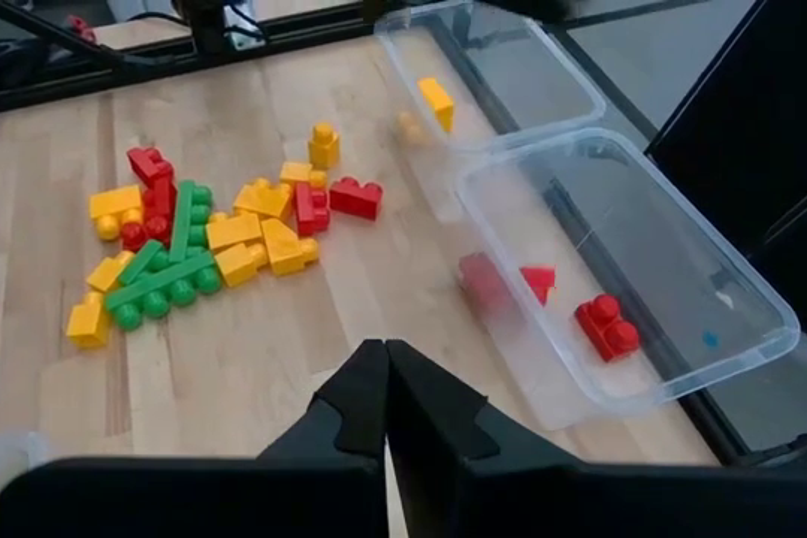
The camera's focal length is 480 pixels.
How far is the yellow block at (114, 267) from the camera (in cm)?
54.7
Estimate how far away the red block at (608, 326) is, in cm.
49.4
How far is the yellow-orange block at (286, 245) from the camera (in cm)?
56.8
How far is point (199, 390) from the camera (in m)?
0.50
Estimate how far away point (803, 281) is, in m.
1.27
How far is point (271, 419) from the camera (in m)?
0.49
